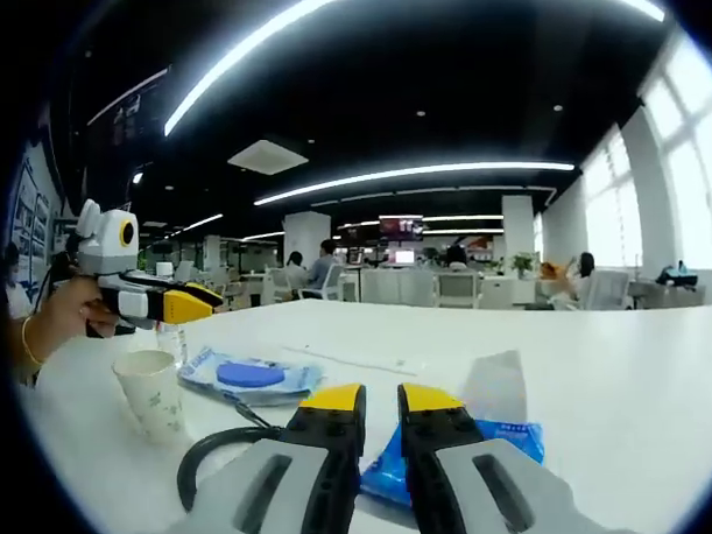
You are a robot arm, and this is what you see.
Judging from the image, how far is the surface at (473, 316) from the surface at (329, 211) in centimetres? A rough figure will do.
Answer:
approximately 510 cm
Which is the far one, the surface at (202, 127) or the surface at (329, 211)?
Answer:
the surface at (329, 211)
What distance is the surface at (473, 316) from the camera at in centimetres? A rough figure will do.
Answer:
approximately 75 cm
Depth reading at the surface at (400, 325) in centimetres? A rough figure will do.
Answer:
approximately 68 cm
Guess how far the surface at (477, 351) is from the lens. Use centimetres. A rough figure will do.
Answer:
approximately 42 cm
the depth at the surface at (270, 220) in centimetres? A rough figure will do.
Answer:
approximately 527 cm
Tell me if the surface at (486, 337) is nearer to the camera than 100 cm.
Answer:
yes
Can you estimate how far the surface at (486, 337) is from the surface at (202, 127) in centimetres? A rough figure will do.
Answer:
approximately 370 cm
